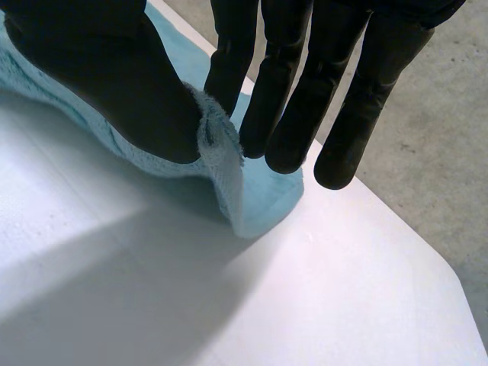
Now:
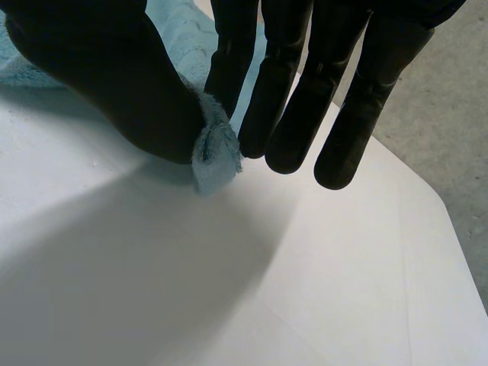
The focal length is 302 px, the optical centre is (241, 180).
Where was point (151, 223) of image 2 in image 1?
[175, 334]
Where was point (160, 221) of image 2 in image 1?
[183, 332]
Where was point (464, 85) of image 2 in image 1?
[477, 163]
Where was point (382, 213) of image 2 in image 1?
[396, 298]
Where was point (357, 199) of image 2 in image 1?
[372, 284]
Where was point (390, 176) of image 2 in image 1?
[403, 251]
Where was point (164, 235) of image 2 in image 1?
[187, 348]
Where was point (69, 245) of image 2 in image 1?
out of view
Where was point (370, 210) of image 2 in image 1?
[385, 296]
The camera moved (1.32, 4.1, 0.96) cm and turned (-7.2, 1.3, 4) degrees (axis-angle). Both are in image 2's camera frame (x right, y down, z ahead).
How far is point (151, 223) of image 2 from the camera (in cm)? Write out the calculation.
In image 1: (175, 334)
Lens distortion: small
With the camera's turn undone = (175, 334) rotated by (7.2, -1.3, -4) degrees = (181, 294)
Disparity in y = 294 - 223 = 71 px
Pixels from centre = 294 - 180 = 114 px
Depth = (focal length * move down - pixels from centre * move ahead) / disparity = (302 * 4.1 - 114 * 0.96) / 71 = (1238.2 - 109.44) / 71 = 1128.76 / 71 = 15.9 cm
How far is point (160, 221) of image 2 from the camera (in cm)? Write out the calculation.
In image 1: (183, 332)
Lens distortion: small
With the camera's turn undone = (183, 332) rotated by (7.2, -1.3, -4) degrees = (188, 291)
Disparity in y = 291 - 221 = 70 px
Pixels from centre = 291 - 180 = 111 px
Depth = (focal length * move down - pixels from centre * move ahead) / disparity = (302 * 4.1 - 111 * 0.96) / 70 = (1238.2 - 106.56) / 70 = 1131.64 / 70 = 16.2 cm
